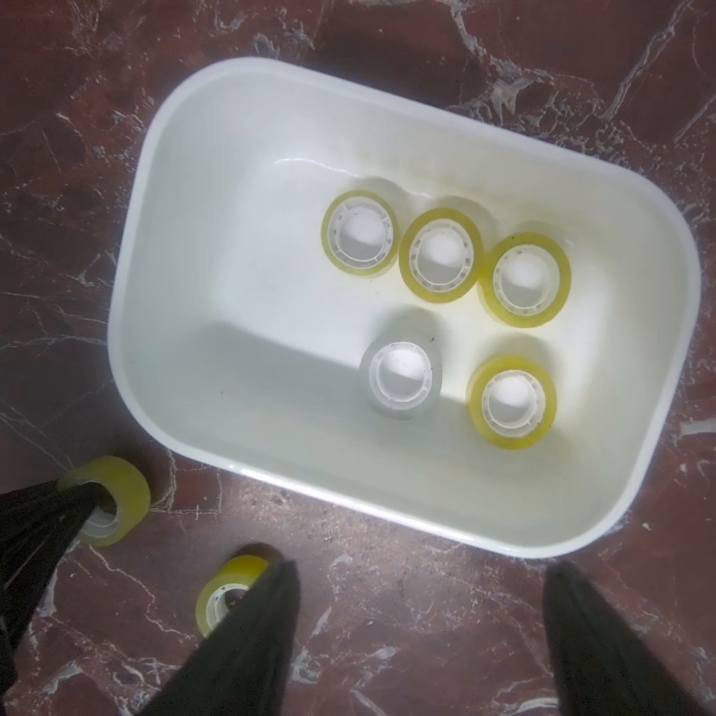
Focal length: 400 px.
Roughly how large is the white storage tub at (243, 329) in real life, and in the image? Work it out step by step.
Actual size ≈ 24.6 cm
Edges: (125, 226), (672, 394)
Apparent size = √((672 - 125)² + (394 - 226)²) = 572 px
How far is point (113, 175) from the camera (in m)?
0.236
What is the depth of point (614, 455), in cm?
19.4
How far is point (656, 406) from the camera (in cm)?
17.6
